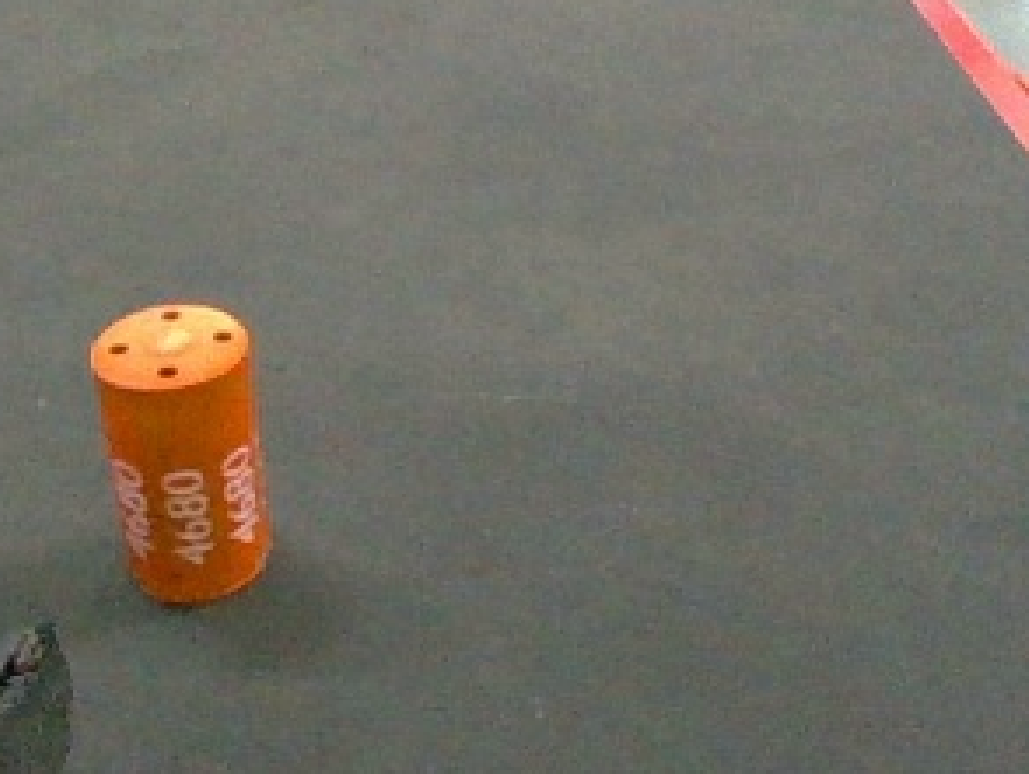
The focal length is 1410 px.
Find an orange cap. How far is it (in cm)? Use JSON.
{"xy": [183, 453], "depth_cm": 39.2}
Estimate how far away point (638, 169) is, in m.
0.718
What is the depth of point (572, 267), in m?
0.617
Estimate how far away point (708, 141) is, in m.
0.754
